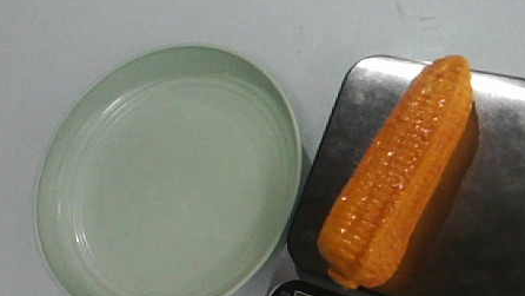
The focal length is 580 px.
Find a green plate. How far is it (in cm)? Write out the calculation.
Position in the image: (170, 178)
Edges: (64, 289), (272, 81)
Apparent size = sqrt((272 - 64)**2 + (289 - 81)**2) = 294 px
Actual size ~ 19.6 cm
Distance from the camera = focal length * actual size / apparent size = 580 * 19.6 / 294 = 38.7 cm
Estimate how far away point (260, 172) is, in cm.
39.2
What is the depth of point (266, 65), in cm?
42.7
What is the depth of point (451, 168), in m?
0.33
